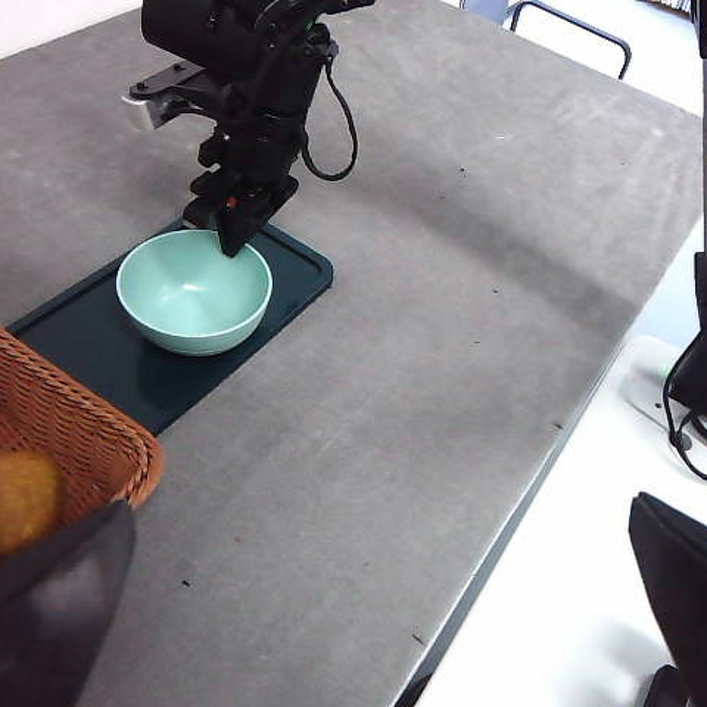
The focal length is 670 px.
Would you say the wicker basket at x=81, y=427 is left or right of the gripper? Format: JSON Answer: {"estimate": "left"}
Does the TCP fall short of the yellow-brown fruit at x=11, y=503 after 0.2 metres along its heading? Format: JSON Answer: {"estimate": true}
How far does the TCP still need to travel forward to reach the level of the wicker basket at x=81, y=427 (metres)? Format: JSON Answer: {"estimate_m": 0.310}
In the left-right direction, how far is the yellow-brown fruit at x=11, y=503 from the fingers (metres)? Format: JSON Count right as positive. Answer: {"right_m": -0.230}
